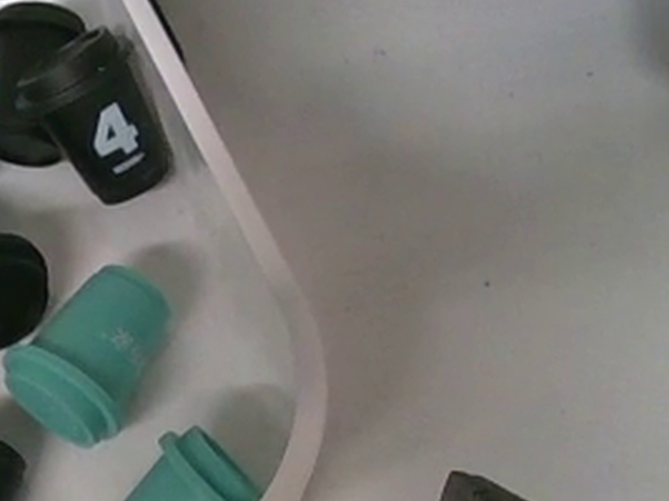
Depth of pixel x=66, y=392 from the viewer in cm? Leave out the unit.
Answer:
24.2
How far away does pixel x=136, y=36 sit from the point where this was shot in cm? Leave out the unit.
Answer:
25.9
Which is the far one, pixel x=449, y=101 or pixel x=382, y=439?
Answer:
pixel x=449, y=101
Could you estimate how far pixel x=407, y=329 is from the camera in cm? Leave out the unit.
Answer:
27.5
From this vantage point, how far off is pixel x=362, y=336 in cm? Leave out the unit.
Answer:
27.5
